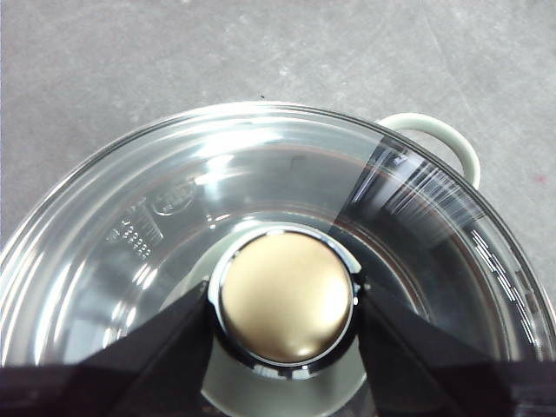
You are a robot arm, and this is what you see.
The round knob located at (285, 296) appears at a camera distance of 10.4 centimetres.
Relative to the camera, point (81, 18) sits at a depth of 43.7 centimetres.
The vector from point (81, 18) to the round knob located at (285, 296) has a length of 46.4 centimetres.
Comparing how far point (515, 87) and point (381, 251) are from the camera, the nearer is point (381, 251).
